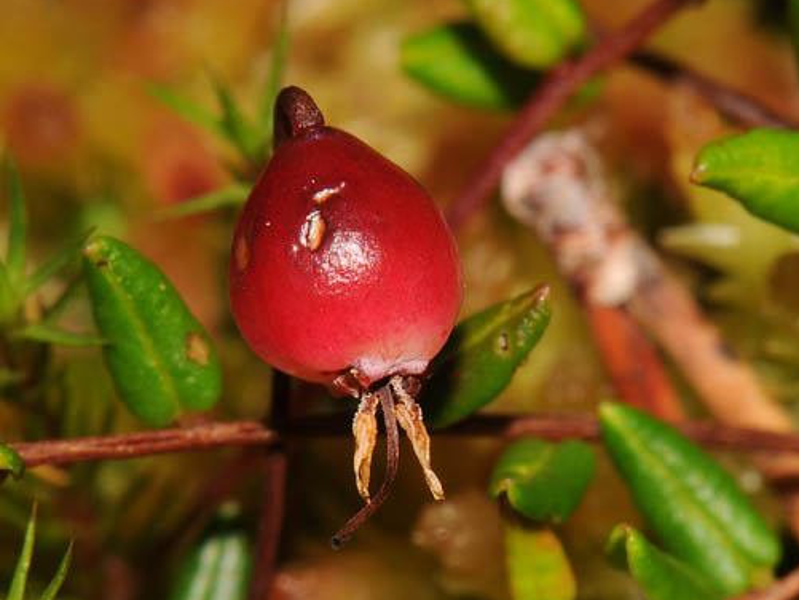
Q1. How far away does the thin red stem at x=469, y=426 sit from the point where this was shot? Reply in plain English.
A1. The thin red stem at x=469, y=426 lies at roughly 6.7 cm from the camera.

Q2. Quick one: depth of the cranberry fruit at x=343, y=273? Reply in plain English.
A2. The cranberry fruit at x=343, y=273 lies at roughly 5.5 cm from the camera.

Q3. Between the point at x=0, y=548 and the thin red stem at x=469, y=426, how far is it? Reply in plain English.
A3. The straight-line distance between the thin red stem at x=469, y=426 and the point at x=0, y=548 is 2.4 cm.

Q4. So how far away from us is the point at x=737, y=588 in this picture? Reply in plain English.
A4. The point at x=737, y=588 lies at roughly 6.7 cm from the camera.

Q5. Please give distance of the point at x=431, y=599 from the cranberry fruit at x=343, y=273. Reply in plain English.
A5. The distance of the point at x=431, y=599 from the cranberry fruit at x=343, y=273 is about 2.8 cm.

Q6. The point at x=737, y=588 from the point at x=40, y=503, distance? Reply in plain English.
A6. The estimated distance from the point at x=40, y=503 to the point at x=737, y=588 is 2.8 cm.

Q7. What's the z-distance of the point at x=0, y=548 from the camera? Reply in plain English.
A7. The image puts the point at x=0, y=548 at a depth of 7.9 cm.

Q8. What distance is the point at x=40, y=503 from the camera at? Reply in plain English.
A8. The depth of the point at x=40, y=503 is 7.5 cm.

